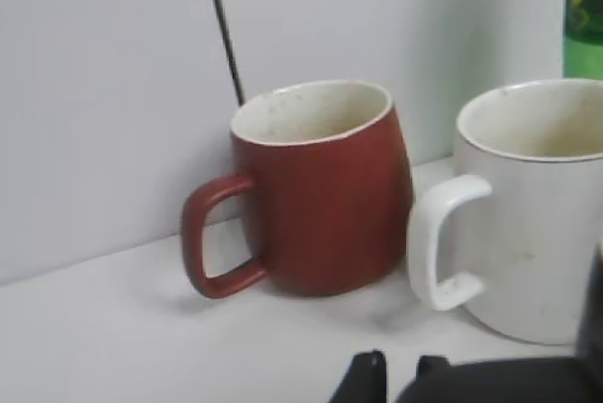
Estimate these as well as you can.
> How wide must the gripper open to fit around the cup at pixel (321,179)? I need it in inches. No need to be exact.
About 4 inches across.
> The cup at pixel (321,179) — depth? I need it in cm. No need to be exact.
The depth is 26 centimeters.
